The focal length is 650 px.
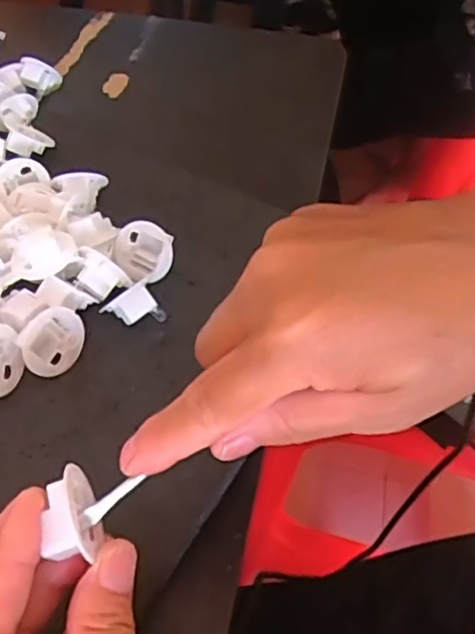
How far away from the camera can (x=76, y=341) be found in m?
0.318

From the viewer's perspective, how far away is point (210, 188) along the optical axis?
39.5 cm

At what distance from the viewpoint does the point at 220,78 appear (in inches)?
19.14

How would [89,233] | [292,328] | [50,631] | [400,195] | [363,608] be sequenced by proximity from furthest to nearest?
[400,195], [363,608], [89,233], [50,631], [292,328]

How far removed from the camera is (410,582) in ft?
1.457

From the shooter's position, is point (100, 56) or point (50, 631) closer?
point (50, 631)

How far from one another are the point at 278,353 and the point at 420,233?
0.062 meters

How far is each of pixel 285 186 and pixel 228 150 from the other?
4.7 centimetres

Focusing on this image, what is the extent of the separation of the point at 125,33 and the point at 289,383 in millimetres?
451

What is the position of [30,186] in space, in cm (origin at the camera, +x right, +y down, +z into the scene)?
(-12.1, -7.6, 36.8)

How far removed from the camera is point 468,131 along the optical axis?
910mm

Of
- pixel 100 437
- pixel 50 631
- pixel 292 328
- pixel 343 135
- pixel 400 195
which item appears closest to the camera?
pixel 292 328

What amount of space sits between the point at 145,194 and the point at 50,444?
16.6cm

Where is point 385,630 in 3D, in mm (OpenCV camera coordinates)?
(87, 186, 422)

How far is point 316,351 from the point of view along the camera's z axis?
0.632ft

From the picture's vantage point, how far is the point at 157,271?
0.347m

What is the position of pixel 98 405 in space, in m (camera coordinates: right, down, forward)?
(-0.065, 0.041, 0.308)

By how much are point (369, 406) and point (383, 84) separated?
2.433 ft

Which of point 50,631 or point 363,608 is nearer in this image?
point 50,631

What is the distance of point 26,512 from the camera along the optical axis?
219 millimetres

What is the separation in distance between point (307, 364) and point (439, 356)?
0.038 metres

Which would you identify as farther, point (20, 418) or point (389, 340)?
point (20, 418)

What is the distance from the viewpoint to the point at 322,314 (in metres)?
0.191
